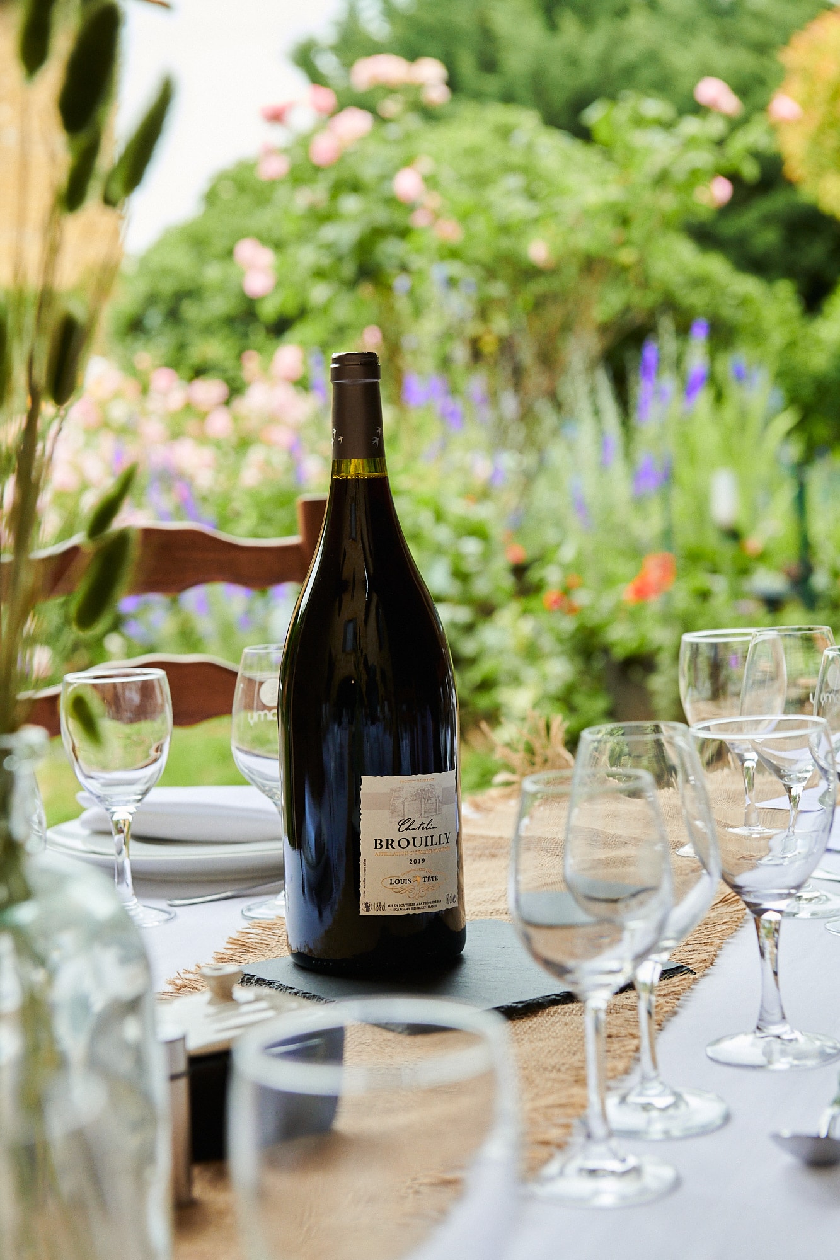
> The wine glass located at (x=592, y=939) — depth?
91.2 cm.
> i need the depth for the white napkin located at (x=195, y=815)
138.6 cm.
> checking depth order, the point at (x=104, y=1017) or the wine bottle located at (x=370, y=729) nearer the camera?
The point at (x=104, y=1017).
